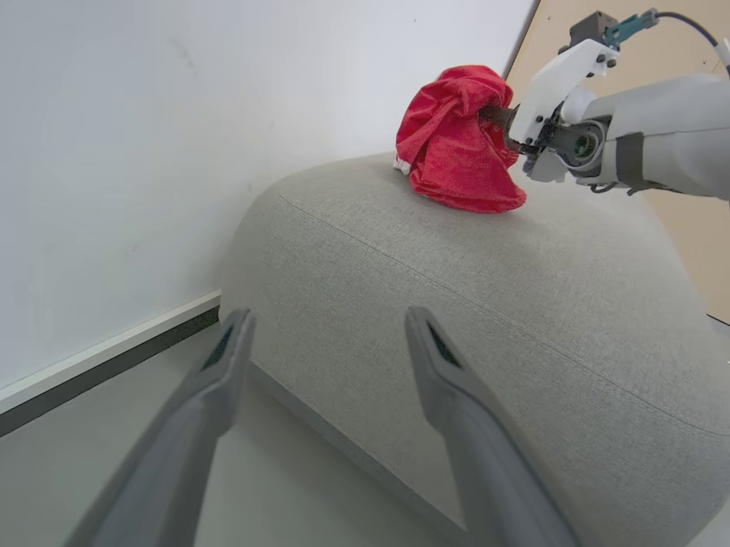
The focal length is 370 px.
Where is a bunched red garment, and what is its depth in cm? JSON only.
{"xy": [453, 145], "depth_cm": 41.8}
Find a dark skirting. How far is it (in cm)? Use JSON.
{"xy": [29, 409], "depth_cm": 46.7}
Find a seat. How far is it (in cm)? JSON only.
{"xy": [479, 288], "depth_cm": 34.6}
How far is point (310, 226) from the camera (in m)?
0.407
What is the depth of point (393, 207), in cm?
41.4
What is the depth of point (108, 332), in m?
0.521
